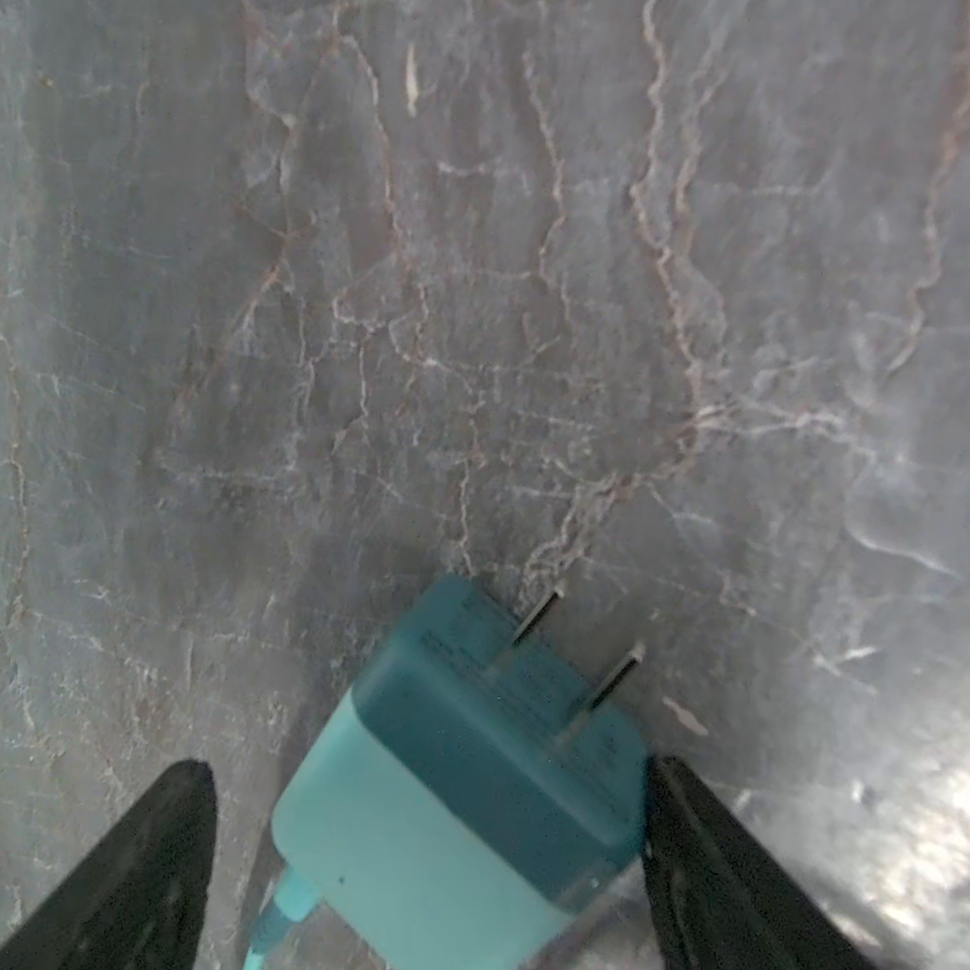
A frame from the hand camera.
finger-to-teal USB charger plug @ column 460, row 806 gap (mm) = 13
